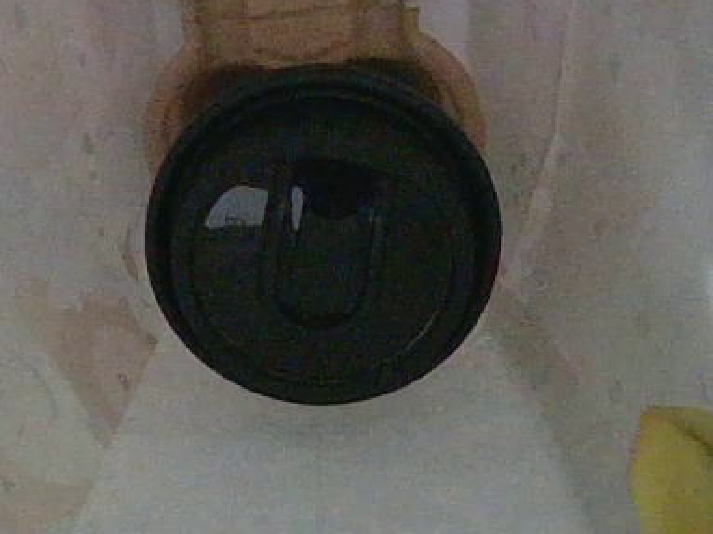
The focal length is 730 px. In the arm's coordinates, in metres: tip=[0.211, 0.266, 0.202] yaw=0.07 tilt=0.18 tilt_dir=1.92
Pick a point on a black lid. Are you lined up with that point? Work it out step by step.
Black lid: at (324, 209)
Spot straight below the gripper: (289, 228)
Error right in the image ≈ 0.008 m
Error up in the image ≈ 0.004 m
Image right, in the arm's axes = (cos(yaw), sin(yaw)) = (cos(0.07), sin(0.07)) = (0.998, 0.070)
Image up, in the arm's axes = (-sin(yaw), cos(yaw)) = (-0.070, 0.998)
Move = error right * image right + error up * image up = 0.008 * (0.998, 0.070) + 0.004 * (-0.070, 0.998) = (0.008, 0.005) m
Goal = tip + move = (0.211, 0.266) + (0.008, 0.005) = (0.219, 0.271) m
Distance to move = sqrt(0.008^2 + 0.005^2) = 0.009 m
Lined up (within 0.02 m)? 0.009 < 0.02, so yes
